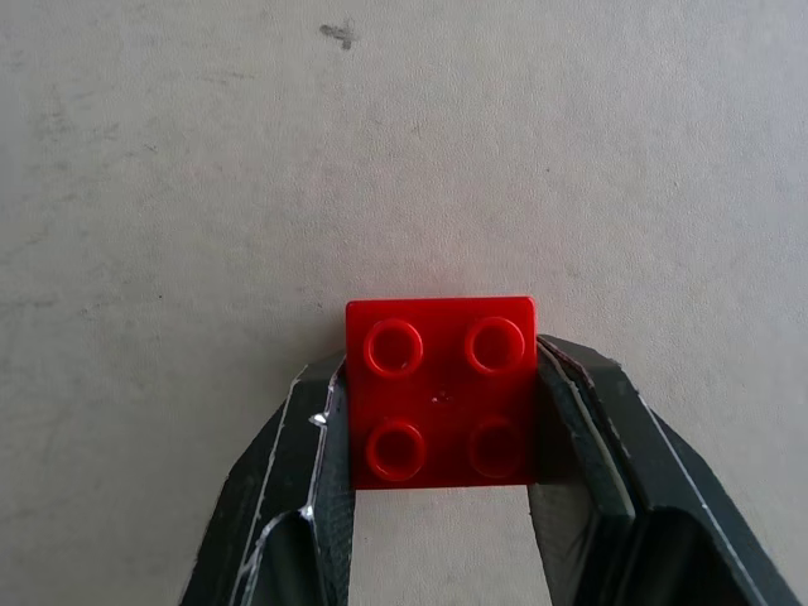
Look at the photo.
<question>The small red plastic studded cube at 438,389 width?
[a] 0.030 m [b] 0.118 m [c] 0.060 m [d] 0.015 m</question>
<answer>a</answer>
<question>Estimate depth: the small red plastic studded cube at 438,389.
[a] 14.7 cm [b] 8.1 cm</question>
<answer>b</answer>
